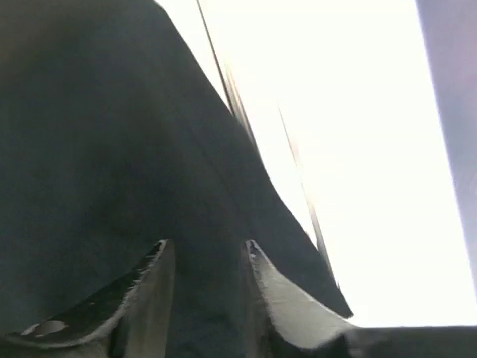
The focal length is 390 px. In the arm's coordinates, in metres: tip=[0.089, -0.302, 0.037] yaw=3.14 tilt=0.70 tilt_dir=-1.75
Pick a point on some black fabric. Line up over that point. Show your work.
Black fabric: at (54, 138)
Spot straight below the gripper: (200, 224)
Gap right in the picture ≈ -0.061 m
Gap up in the picture ≈ 0.039 m
Picture right, in the arm's axes = (cos(yaw), sin(yaw)) = (cos(3.14), sin(3.14)) = (-1.000, 0.002)
Picture up, in the arm's axes = (-sin(yaw), cos(yaw)) = (-0.002, -1.000)
Move = gap right · picture right + gap up · picture up = -0.061 · (-1.000, 0.002) + 0.039 · (-0.002, -1.000) = (0.061, -0.039) m
New position = tip + move = (0.089, -0.302) + (0.061, -0.039) = (0.150, -0.341) m
Length of the move = √(0.061² + (-0.039)²) = 0.072 m
Lined up to begin with (within 0.02 m)? 0.072 ≥ 0.02, so no
